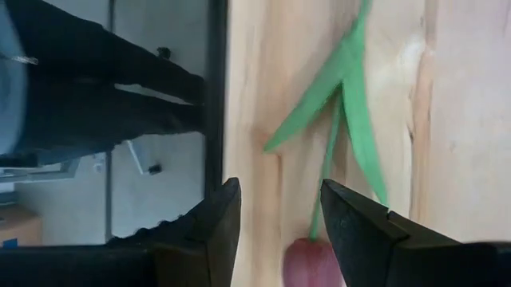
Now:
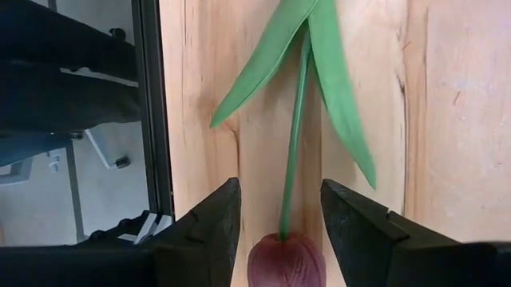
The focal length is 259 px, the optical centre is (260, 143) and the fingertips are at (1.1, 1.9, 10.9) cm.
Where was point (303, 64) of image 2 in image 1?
[336, 113]
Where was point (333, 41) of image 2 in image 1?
[359, 97]
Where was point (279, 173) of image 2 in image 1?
[312, 192]
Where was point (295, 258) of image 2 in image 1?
[320, 257]
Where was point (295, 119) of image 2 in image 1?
[328, 152]
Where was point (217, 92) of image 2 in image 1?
[268, 125]
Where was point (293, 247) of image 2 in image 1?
[320, 248]
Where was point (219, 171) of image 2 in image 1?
[264, 187]
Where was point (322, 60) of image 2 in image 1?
[350, 110]
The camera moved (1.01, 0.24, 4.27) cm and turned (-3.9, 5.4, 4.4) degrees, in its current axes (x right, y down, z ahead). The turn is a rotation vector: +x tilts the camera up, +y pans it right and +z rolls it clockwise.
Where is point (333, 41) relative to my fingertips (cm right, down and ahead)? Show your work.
Same point in image 1: (359, 97)
Lens distortion: small
Corrected for the turn = (359, 97) rotated by (3.9, -5.4, -4.4) degrees = (329, 74)
Disparity in y = 74 - 41 = 33 px
Pixels from centre = 74 - 143 = -69 px
Depth = (focal length * move down - pixels from centre * move ahead) / disparity = (259 * 0.24 - (-69) * 4.27) / 33 = (62.16 - (-294.63)) / 33 = 356.79 / 33 = 10.8 cm
Right of the camera = (x - centre x) * depth / focal length = (333 - 260) * 10.8 / 259 = 3.0 cm
Down from the camera = (y - centre y) * depth / focal length = (41 - 143) * 10.8 / 259 = -4.3 cm
From the fingertips = (right, down, depth) - fingertips = (3.0, -4.3, 10.8) - (1.1, 1.9, 10.9) = (1.9, -6.2, -0.1) cm
Between the fingers? no
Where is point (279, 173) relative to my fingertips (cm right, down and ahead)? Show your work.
Same point in image 1: (312, 192)
Lens distortion: small
Corrected for the turn = (312, 192) rotated by (3.9, -5.4, -4.4) degrees = (289, 170)
Disparity in x = 289 - 279 = 10 px
Pixels from centre = 289 - 260 = 29 px
Depth = (focal length * move right - pixels from centre * move ahead) / disparity = (259 * 1.01 - 29 * 4.27) / 10 = (261.59 - 123.83) / 10 = 137.76 / 10 = 13.8 cm
Right of the camera = (x - centre x) * depth / focal length = (279 - 260) * 13.8 / 259 = 1.0 cm
Down from the camera = (y - centre y) * depth / focal length = (173 - 143) * 13.8 / 259 = 1.6 cm
From the fingertips = (right, down, depth) - fingertips = (1.0, 1.6, 13.8) - (1.1, 1.9, 10.9) = (-0.1, -0.3, 2.9) cm
Between the fingers? no
